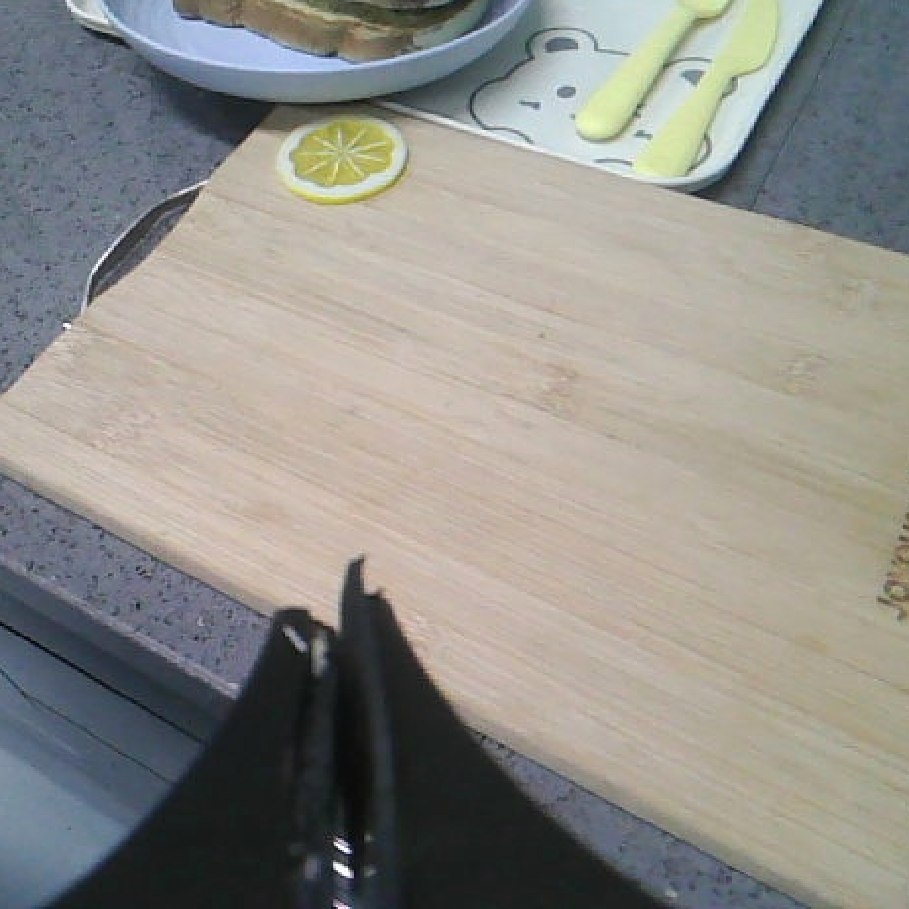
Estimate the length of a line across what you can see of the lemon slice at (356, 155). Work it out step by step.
True size ≈ 5.8 cm
Edge pixels: (281, 174), (407, 143)
Size in pixels = √((407 − 281)² + (174 − 143)²) = 130 px
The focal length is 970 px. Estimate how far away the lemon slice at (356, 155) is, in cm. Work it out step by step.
Depth = focal length × true size ÷ size in pixels = 970 × 5.8 ÷ 130 = 43.3 cm
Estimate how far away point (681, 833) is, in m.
0.264
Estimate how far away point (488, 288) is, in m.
0.382
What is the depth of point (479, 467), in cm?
33.3
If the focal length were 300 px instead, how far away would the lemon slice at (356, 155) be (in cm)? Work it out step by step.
Depth = focal length × true size ÷ size in pixels = 300 × 5.8 ÷ 130 = 13.4 cm
